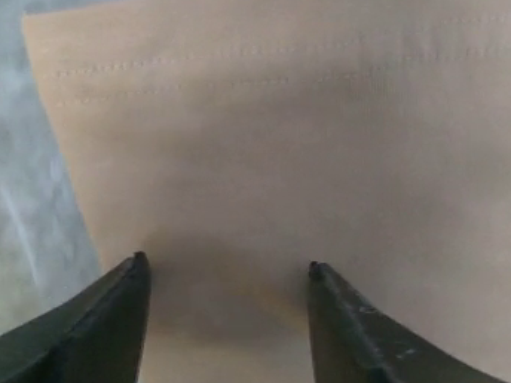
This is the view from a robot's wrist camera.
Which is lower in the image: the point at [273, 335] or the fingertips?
the point at [273, 335]

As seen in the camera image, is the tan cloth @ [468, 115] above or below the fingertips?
above

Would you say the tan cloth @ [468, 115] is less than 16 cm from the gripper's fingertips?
yes

